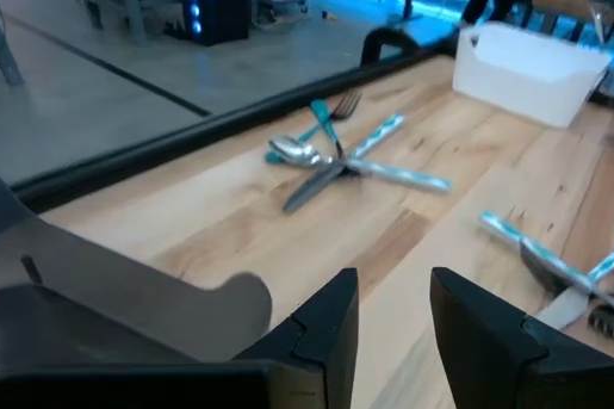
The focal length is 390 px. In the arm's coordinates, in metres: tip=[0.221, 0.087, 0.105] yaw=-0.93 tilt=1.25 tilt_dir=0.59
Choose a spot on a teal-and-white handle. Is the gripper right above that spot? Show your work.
Teal-and-white handle: at (419, 179)
Going straight down, the gripper lands: below the picture
Error right in the picture ≈ 0.062 m
Error up in the picture ≈ 0.238 m
Picture right, in the arm's axes = (cos(yaw), sin(yaw)) = (cos(-0.93), sin(-0.93)) = (0.598, -0.802)
Picture up, in the arm's axes = (-sin(yaw), cos(yaw)) = (0.802, 0.598)
Move = error right × picture right + error up × picture up = 0.062 × (0.598, -0.802) + 0.238 × (0.802, 0.598) = (0.228, 0.093) m
Target = tip + move = (0.221, 0.087) + (0.228, 0.093) = (0.449, 0.180) m
Distance to move = √(0.228² + 0.093²) = 0.246 m
Lined up (within 0.02 m)? 0.246 ≥ 0.02, so no
